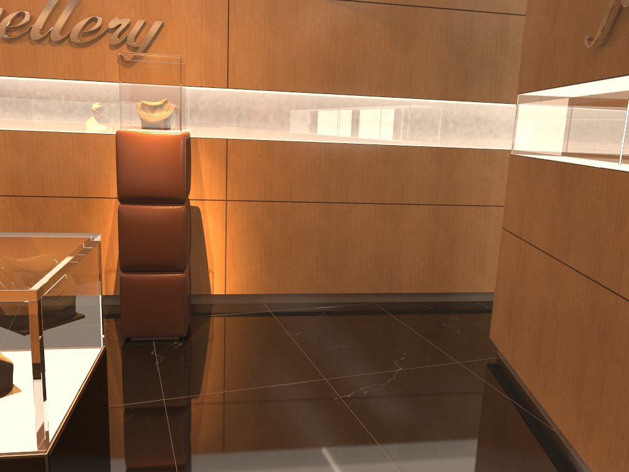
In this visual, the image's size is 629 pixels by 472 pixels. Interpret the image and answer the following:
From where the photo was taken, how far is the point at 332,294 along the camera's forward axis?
197 inches

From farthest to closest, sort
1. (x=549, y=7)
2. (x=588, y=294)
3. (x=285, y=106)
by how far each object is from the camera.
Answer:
(x=285, y=106), (x=549, y=7), (x=588, y=294)

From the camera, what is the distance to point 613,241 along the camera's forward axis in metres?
2.37

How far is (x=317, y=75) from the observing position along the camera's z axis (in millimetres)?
4530

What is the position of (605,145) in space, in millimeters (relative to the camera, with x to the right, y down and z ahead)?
(1330, -414, 2492)

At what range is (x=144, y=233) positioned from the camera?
3756 millimetres

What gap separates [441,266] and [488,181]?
0.88 meters

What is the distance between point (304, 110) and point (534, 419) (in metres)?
2.89

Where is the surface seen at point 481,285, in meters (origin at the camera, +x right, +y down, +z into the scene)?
(1.58, 0.47, 5.16)

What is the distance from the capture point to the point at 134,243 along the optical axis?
3759mm

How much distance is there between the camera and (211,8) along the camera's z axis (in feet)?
14.1

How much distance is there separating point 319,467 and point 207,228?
8.33 ft

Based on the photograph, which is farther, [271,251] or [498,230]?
[498,230]

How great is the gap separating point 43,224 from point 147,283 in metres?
1.25

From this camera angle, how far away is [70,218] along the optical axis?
4441 mm

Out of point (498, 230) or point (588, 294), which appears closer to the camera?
point (588, 294)

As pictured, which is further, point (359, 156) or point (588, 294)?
point (359, 156)

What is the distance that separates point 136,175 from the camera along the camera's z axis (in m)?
3.67

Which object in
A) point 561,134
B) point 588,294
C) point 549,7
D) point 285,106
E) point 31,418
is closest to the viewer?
point 31,418

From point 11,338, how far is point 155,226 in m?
2.68

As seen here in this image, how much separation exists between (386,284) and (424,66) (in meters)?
1.95

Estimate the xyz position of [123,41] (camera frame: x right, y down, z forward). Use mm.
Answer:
(-1486, -1509, 4229)

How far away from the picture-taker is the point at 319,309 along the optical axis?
481cm
